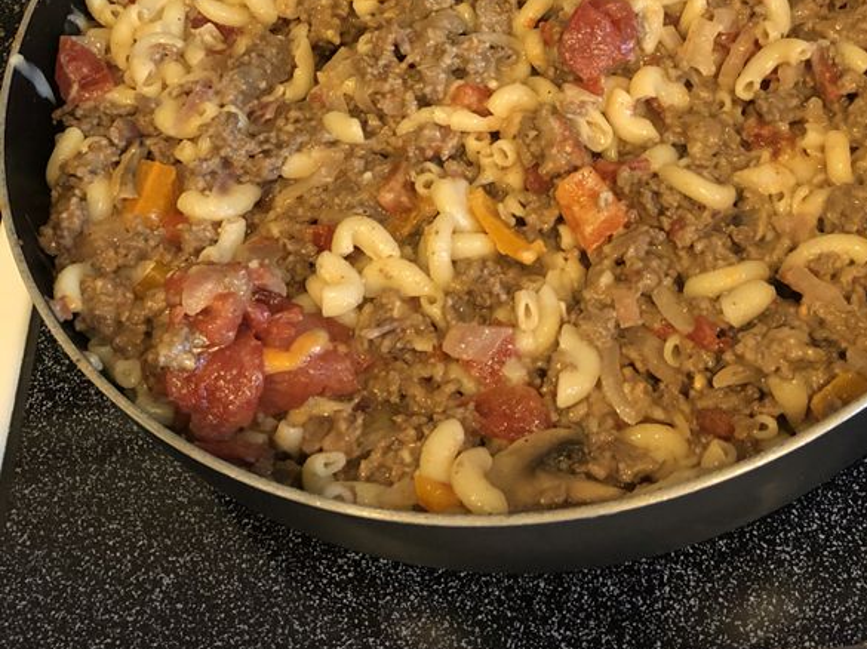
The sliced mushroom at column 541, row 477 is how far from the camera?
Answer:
about 538 mm
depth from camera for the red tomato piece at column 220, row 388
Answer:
about 553 mm
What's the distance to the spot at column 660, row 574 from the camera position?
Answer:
about 531 mm
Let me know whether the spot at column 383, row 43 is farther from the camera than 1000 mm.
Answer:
nope
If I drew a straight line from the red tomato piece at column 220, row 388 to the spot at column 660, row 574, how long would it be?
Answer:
about 152 mm
